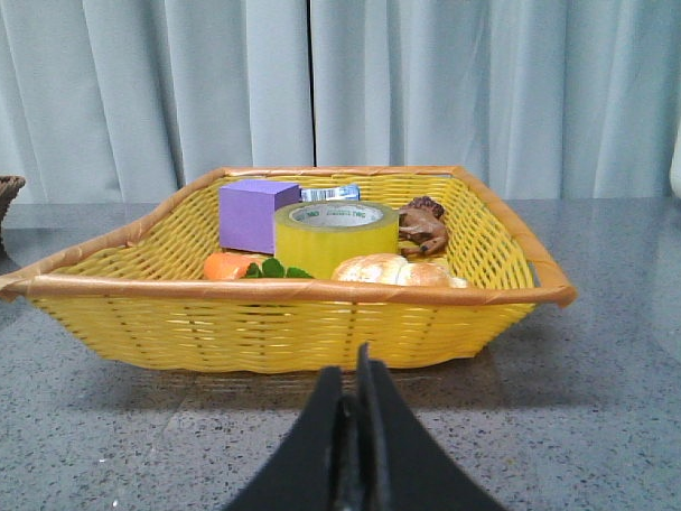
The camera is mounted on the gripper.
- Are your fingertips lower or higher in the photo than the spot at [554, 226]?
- Lower.
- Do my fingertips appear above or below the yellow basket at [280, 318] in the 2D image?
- Below.
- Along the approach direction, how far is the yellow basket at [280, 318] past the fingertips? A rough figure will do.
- Roughly 0.15 m.
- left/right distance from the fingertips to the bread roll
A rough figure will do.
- 0.02 m right.
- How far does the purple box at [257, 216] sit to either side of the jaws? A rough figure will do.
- 0.09 m left.
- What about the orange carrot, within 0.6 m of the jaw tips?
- Yes.
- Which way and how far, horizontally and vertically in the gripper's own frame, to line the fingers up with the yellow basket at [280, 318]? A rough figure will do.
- 0.04 m left and 0.06 m down.
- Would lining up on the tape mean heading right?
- No.
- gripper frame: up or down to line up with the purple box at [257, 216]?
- Down.
